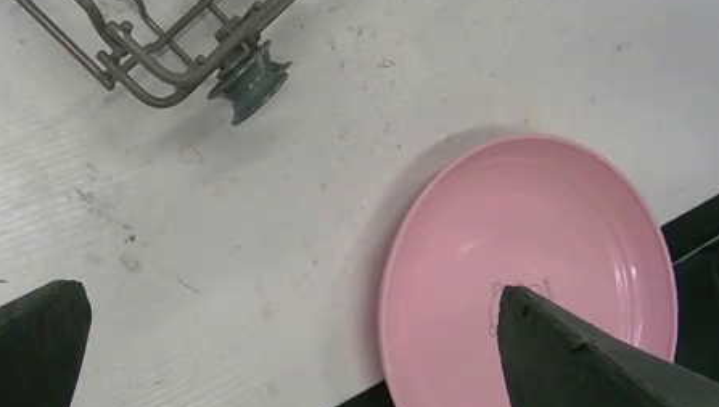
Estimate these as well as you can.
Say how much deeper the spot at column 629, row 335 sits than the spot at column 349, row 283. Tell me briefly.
Roughly 62 millimetres.
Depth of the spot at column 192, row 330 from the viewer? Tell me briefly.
It's about 329 millimetres away.
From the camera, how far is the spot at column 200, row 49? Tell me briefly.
It's roughly 344 millimetres from the lens.
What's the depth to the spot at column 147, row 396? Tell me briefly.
It's about 317 millimetres away.
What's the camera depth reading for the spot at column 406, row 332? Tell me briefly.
Close to 375 millimetres.
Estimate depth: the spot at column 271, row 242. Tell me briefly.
It's roughly 350 millimetres from the lens.
